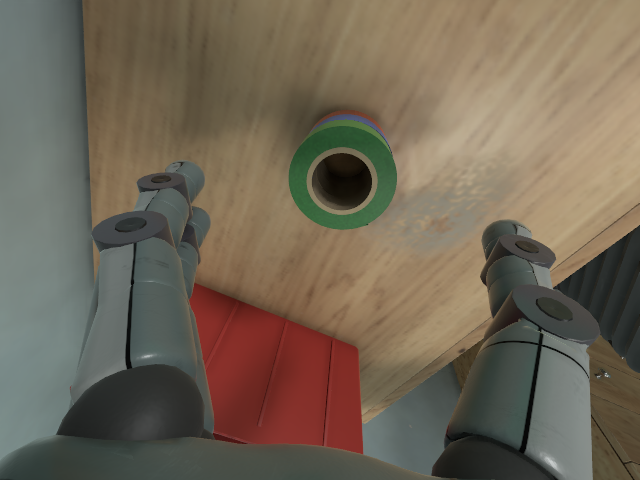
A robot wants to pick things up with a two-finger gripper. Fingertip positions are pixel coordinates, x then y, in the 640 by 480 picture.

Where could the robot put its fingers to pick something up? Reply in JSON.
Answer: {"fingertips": [[282, 159], [406, 173]]}

